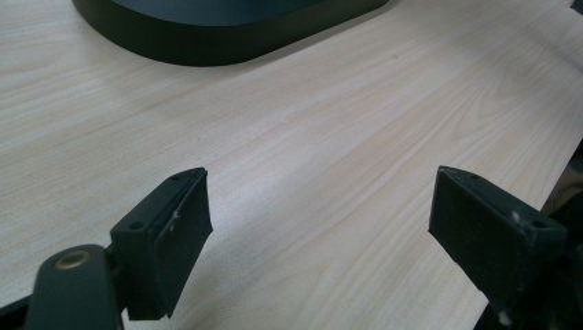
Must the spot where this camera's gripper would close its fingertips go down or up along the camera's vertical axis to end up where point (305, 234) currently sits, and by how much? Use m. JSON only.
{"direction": "down", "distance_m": 0.027}

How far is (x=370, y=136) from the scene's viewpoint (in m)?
0.188

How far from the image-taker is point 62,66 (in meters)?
0.157

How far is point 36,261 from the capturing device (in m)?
0.112

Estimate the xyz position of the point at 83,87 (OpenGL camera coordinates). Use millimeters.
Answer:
(-108, 40, -155)

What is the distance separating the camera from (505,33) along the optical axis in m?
0.314

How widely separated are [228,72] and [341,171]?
0.092m

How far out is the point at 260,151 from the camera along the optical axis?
162 mm

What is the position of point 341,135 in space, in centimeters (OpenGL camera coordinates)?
(3.2, 1.8, -18.3)

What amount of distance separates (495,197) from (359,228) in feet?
0.277

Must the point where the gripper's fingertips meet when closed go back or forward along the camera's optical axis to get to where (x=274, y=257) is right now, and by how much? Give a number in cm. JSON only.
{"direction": "forward", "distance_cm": 2.3}

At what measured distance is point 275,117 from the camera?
6.95 inches

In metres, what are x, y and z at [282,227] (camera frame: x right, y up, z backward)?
(-0.004, -0.030, -0.144)

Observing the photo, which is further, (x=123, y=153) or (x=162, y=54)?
(x=162, y=54)

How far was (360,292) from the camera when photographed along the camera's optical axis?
0.137 metres

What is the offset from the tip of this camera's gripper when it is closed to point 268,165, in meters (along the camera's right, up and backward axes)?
(-0.022, 0.006, -0.046)

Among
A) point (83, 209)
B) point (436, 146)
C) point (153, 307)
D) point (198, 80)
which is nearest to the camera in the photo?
point (153, 307)

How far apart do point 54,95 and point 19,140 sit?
1.12 inches

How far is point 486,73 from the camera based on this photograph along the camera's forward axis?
0.263 m

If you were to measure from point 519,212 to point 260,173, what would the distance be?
0.111 m

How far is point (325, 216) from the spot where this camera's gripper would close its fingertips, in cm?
4.5

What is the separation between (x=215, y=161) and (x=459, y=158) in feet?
0.522

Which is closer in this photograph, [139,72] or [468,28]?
[139,72]

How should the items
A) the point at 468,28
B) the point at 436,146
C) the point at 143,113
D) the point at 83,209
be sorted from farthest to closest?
the point at 468,28 > the point at 436,146 > the point at 143,113 > the point at 83,209

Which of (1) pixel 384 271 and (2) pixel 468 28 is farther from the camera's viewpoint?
(2) pixel 468 28

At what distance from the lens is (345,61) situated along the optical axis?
0.220m
